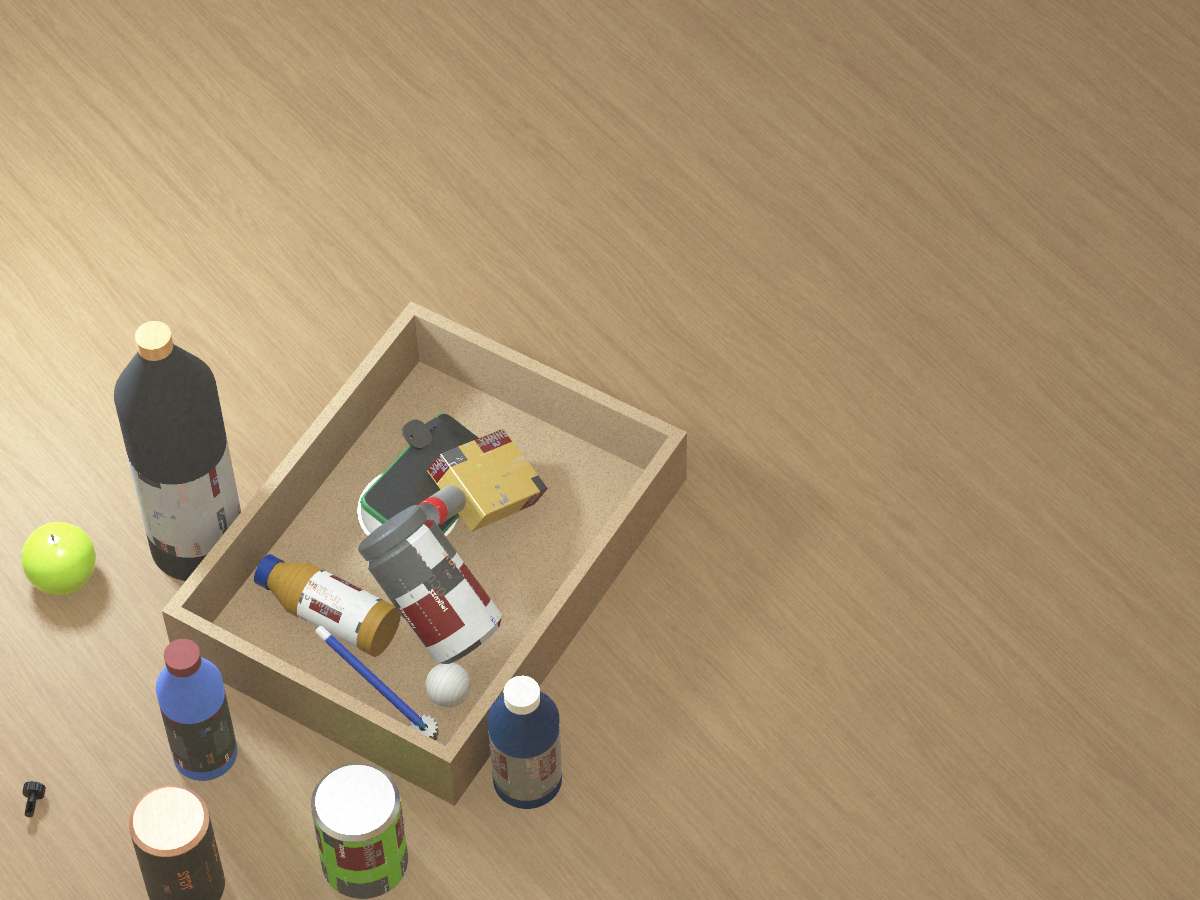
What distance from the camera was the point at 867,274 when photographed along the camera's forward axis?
298.8 cm

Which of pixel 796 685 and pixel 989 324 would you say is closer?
pixel 796 685

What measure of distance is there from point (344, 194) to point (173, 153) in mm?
184

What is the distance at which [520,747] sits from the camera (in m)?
2.567

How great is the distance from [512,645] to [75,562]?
0.399m

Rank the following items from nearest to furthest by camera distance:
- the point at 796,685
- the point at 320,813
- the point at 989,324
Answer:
the point at 320,813 → the point at 796,685 → the point at 989,324

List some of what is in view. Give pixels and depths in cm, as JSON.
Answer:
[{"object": "battery", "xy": [444, 504], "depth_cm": 273.0}, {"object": "box", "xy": [489, 478], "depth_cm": 278.2}]

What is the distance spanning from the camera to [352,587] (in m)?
2.730

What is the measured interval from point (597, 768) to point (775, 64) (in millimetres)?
846

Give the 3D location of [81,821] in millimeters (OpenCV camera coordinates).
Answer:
(-448, 321, 2650)

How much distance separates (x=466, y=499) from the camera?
2.764 meters

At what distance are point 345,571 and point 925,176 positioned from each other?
2.386ft

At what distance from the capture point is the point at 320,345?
2.947m

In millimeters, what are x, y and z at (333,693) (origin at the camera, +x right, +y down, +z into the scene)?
(-229, 209, 2634)

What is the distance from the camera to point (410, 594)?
2.653m

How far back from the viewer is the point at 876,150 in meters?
3.080

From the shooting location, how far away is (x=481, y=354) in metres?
2.859
